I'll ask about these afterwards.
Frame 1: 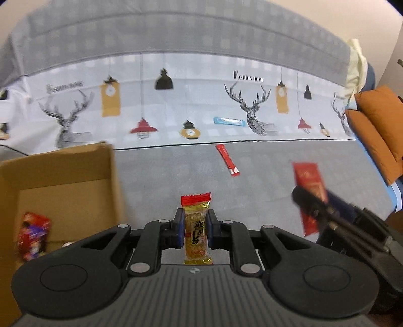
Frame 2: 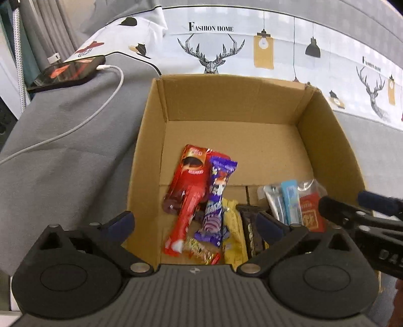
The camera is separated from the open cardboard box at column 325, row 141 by 25.8 centimetres.
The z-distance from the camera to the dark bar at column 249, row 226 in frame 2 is 23.7 centimetres.
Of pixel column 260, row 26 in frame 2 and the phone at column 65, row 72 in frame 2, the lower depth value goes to the phone at column 65, row 72 in frame 2.
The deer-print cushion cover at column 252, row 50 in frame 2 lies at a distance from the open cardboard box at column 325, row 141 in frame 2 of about 36.2 centimetres.
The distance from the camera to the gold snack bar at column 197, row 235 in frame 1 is 13.0 centimetres.
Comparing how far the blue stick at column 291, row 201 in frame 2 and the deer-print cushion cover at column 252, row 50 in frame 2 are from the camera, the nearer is the blue stick.
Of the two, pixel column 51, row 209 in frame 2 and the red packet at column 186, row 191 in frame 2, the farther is the red packet at column 186, row 191 in frame 2.
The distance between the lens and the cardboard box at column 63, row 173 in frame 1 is 31.9 centimetres.
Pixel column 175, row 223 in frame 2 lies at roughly 23.7 centimetres from the camera.
